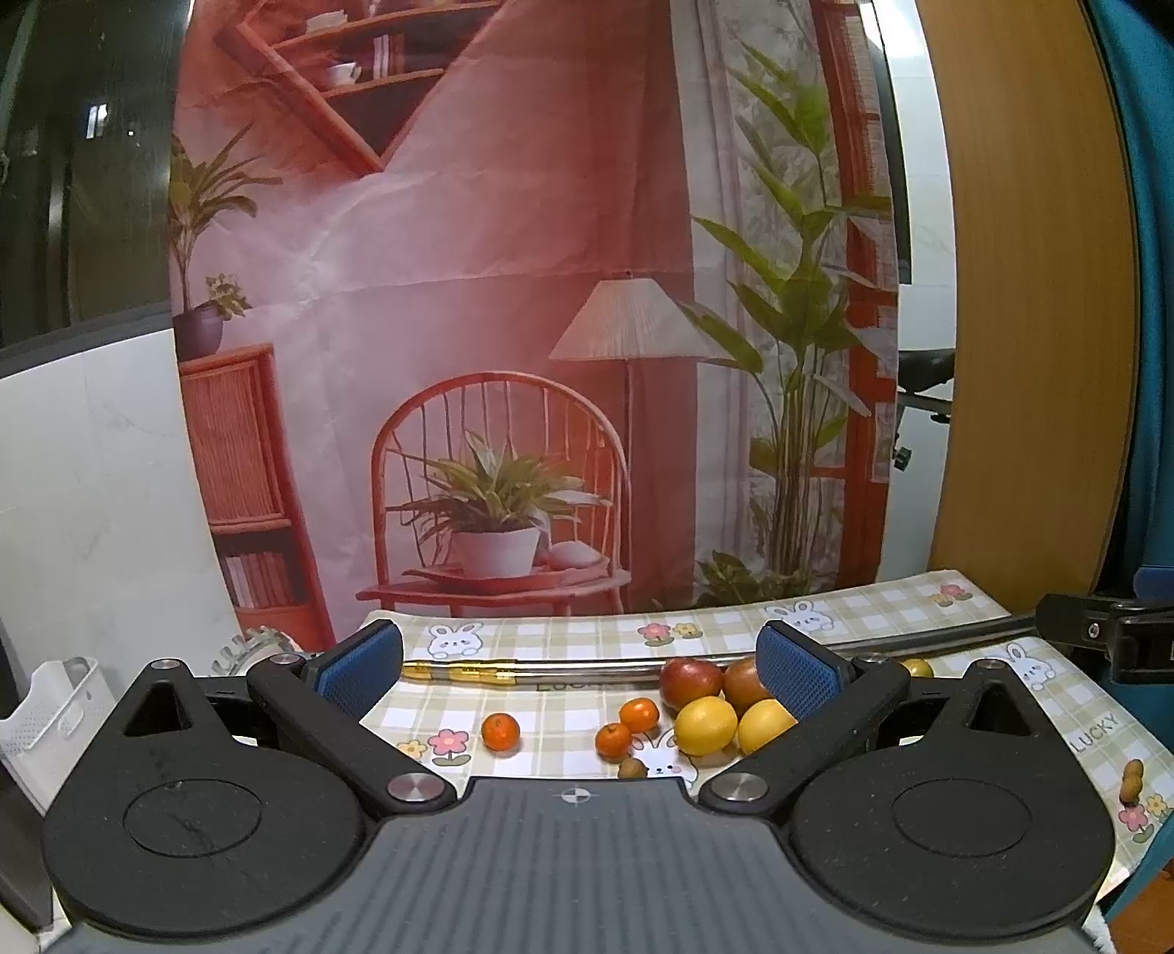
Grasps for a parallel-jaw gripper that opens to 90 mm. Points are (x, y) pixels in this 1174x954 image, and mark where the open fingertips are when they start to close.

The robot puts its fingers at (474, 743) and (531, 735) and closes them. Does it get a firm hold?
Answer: Yes

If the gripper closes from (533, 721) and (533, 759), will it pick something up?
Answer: No

